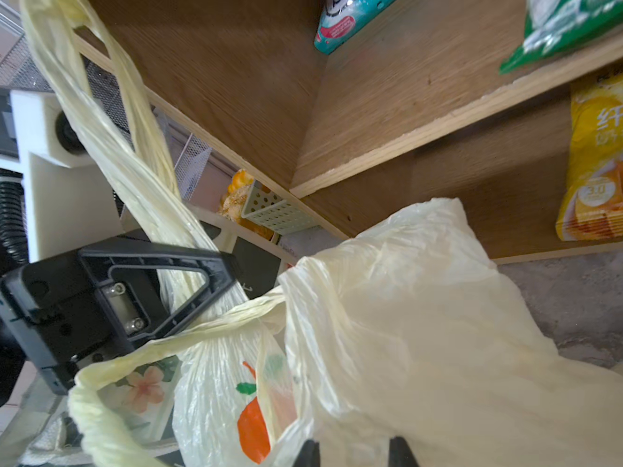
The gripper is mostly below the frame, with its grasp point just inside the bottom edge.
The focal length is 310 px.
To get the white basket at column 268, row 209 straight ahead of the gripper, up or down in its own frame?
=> down
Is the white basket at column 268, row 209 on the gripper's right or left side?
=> left
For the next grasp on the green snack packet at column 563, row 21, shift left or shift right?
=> right
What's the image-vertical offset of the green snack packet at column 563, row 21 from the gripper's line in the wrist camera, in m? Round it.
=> 0.11 up
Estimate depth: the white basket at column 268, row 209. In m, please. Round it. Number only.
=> 0.50
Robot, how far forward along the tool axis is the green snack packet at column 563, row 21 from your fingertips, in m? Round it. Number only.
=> 0.06
